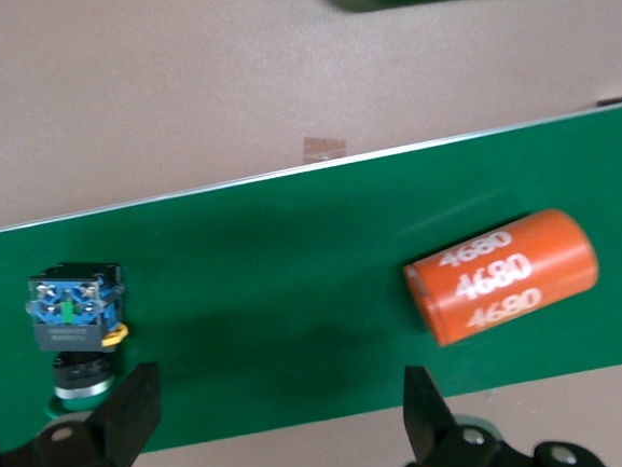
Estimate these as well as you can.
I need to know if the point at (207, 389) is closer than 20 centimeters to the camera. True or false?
false
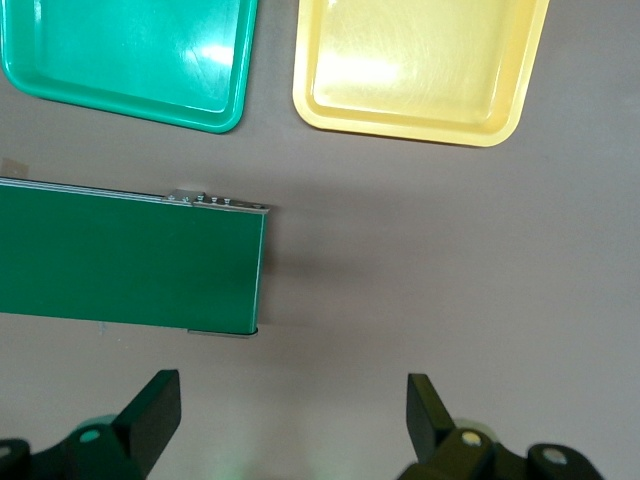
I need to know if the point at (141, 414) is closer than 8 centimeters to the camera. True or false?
false
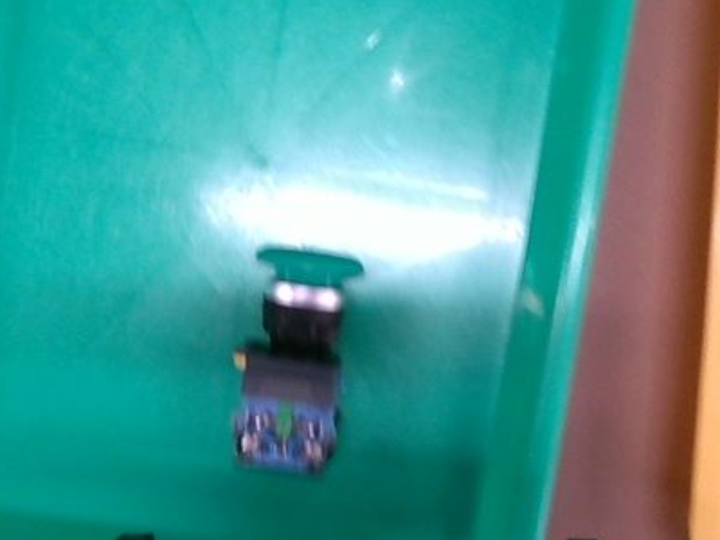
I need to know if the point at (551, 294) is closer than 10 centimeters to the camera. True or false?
false
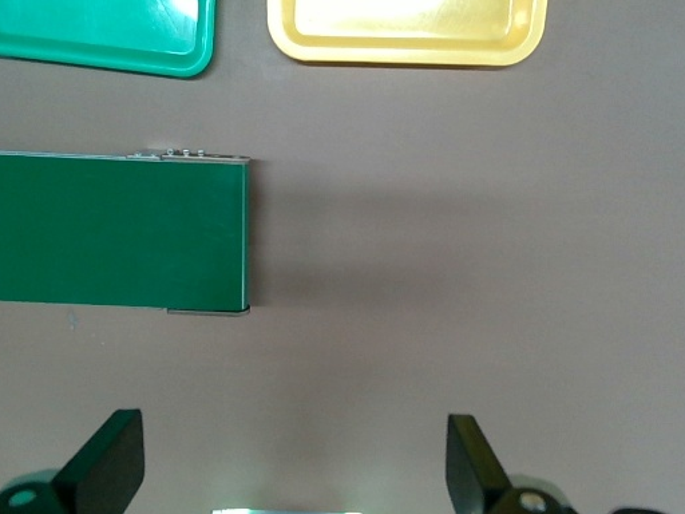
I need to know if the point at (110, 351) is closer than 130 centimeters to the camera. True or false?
true
